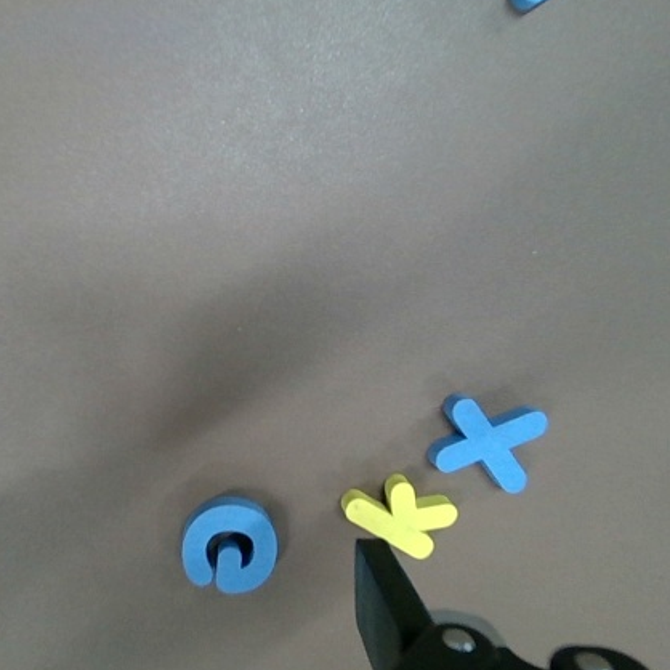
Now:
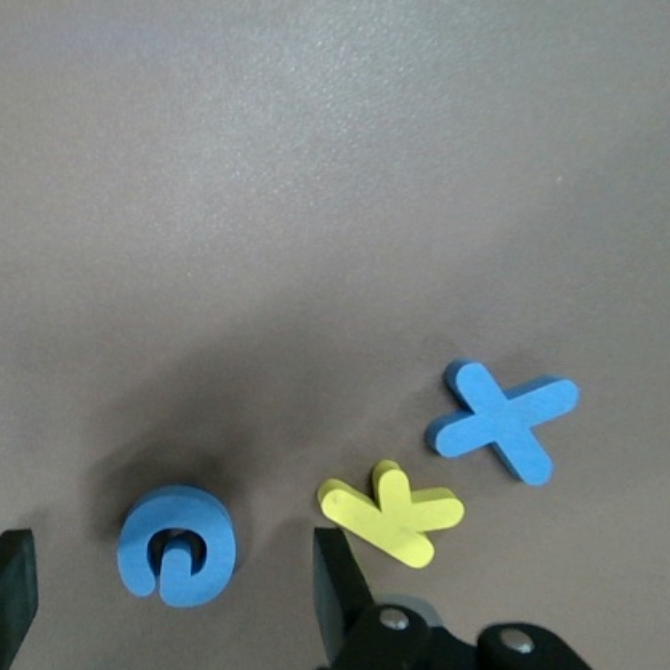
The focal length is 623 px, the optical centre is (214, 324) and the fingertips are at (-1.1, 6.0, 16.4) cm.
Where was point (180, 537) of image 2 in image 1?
[231, 538]
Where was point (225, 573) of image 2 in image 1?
[269, 564]
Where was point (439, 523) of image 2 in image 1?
[438, 523]
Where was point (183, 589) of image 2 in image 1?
[235, 579]
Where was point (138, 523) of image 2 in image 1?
[199, 528]
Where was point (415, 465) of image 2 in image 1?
[419, 478]
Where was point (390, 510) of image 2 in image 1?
[399, 514]
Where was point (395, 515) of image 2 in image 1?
[403, 517]
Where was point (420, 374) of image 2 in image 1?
[422, 405]
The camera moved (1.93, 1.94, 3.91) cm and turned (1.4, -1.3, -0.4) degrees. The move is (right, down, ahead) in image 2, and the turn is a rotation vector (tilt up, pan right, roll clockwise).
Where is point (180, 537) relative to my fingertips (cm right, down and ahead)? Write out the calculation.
Same point in image 1: (231, 538)
Lens distortion: small
Without the rotation = (231, 538) rotated by (-1.4, 1.3, 0.4) degrees = (244, 556)
Disparity in x = 244 - 180 = 64 px
Pixels from centre = 244 - 214 = 30 px
Depth = (focal length · move right - pixels from centre · move ahead) / disparity = (623 · 1.93 - 30 · 3.91) / 64 = (1202.39 - 117.3) / 64 = 1085.09 / 64 = 17.0 cm
Right of the camera = (x - centre x) · depth / focal length = (180 - 214) · 17.0 / 623 = -0.9 cm
Down from the camera = (y - centre y) · depth / focal length = (537 - 324) · 17.0 / 623 = 5.8 cm
From the fingertips = (right, down, depth) - fingertips = (-0.9, 5.8, 17.0) - (-1.1, 6.0, 16.4) = (0.2, -0.2, 0.6) cm
Is that point where the fingertips would close? maybe
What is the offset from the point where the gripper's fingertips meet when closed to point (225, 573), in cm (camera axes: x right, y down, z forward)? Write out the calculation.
Same point in image 1: (269, 564)
Lens distortion: small
Without the rotation = (269, 564) rotated by (-1.4, 1.3, 0.4) degrees = (282, 583)
Disparity in x = 282 - 225 = 57 px
Pixels from centre = 282 - 214 = 68 px
Depth = (focal length · move right - pixels from centre · move ahead) / disparity = (623 · 1.93 - 68 · 3.91) / 57 = (1202.39 - 265.88) / 57 = 936.51 / 57 = 16.4 cm
Right of the camera = (x - centre x) · depth / focal length = (225 - 214) · 16.4 / 623 = 0.3 cm
Down from the camera = (y - centre y) · depth / focal length = (573 - 324) · 16.4 / 623 = 6.6 cm
From the fingertips = (right, down, depth) - fingertips = (0.3, 6.6, 16.4) - (-1.1, 6.0, 16.4) = (1.4, 0.6, 0.0) cm
Is that point where the fingertips would close? yes
